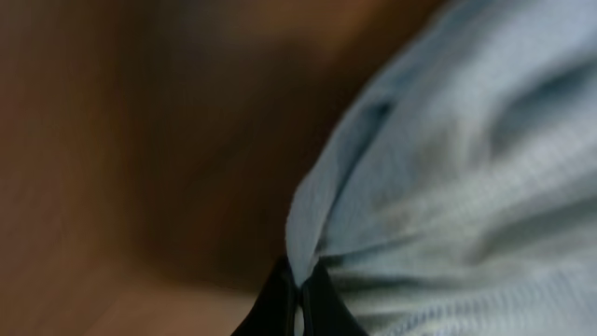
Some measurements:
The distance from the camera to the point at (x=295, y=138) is 3.4in.
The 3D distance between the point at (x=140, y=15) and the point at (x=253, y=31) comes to 1.3in.
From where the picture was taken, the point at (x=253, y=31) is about 3.2in away.
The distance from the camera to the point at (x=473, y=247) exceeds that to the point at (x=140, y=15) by 0.9in.
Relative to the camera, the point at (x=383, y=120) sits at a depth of 3.6in.
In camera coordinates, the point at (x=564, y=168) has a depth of 3.9in.
